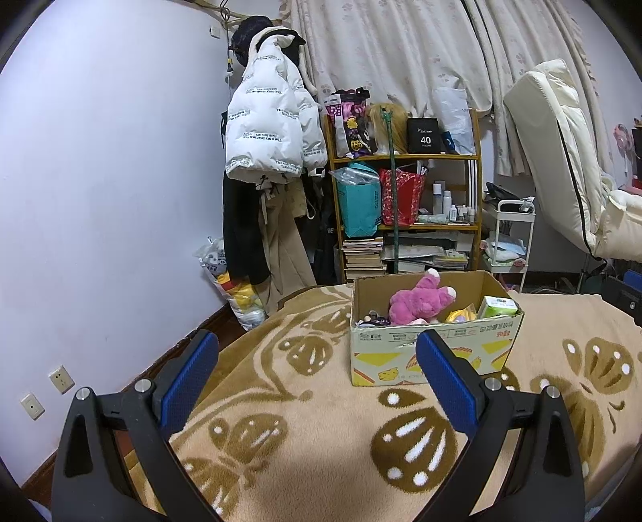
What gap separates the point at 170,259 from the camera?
3.156 ft

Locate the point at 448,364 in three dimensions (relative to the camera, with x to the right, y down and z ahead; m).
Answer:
(0.050, 0.039, 0.078)

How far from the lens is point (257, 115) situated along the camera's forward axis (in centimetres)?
72.6

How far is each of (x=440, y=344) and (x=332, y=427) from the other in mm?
250

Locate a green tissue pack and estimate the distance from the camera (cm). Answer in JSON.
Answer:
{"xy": [498, 307], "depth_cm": 26.0}

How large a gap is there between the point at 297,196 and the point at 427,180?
641mm

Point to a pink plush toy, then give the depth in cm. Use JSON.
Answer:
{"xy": [417, 301], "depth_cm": 35.4}

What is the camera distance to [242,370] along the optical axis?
40.5cm

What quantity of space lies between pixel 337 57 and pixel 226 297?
4.610 ft

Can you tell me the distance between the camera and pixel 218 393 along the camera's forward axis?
1.143 feet

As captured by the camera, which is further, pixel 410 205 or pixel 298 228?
pixel 298 228

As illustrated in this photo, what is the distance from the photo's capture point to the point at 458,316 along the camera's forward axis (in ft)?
1.184

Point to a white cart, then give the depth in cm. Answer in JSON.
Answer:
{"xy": [510, 241], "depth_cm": 88.4}

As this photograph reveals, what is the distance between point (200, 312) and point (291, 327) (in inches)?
32.59

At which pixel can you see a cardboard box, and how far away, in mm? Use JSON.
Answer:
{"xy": [395, 356], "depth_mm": 286}

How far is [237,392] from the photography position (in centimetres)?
34.4

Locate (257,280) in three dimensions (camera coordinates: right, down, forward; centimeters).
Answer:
(-27.1, 8.2, 110.9)

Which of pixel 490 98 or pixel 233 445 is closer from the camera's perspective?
pixel 233 445

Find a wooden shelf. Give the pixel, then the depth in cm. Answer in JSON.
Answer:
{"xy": [428, 227], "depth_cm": 103.9}

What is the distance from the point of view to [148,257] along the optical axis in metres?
0.863

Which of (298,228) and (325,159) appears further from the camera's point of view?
(298,228)

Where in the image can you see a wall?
(100, 200)

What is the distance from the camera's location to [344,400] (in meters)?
0.304
